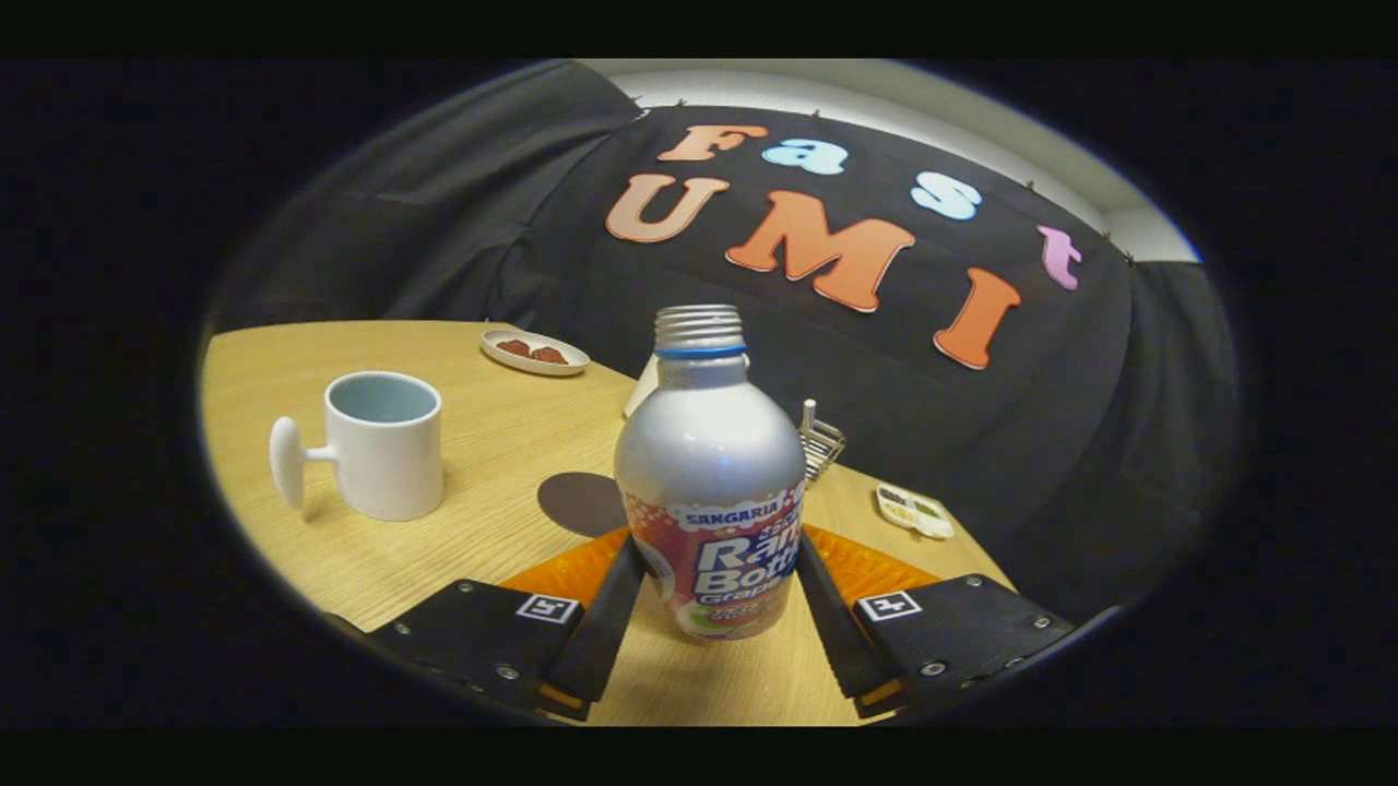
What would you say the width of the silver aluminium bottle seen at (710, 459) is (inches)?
~2.3 inches
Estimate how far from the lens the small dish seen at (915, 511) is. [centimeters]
~54.9 centimeters
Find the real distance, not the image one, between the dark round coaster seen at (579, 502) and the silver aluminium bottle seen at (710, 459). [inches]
~9.0 inches
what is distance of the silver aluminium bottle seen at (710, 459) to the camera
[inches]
~3.7 inches
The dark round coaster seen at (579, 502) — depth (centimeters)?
~27.8 centimeters
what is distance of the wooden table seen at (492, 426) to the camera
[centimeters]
~32.5 centimeters
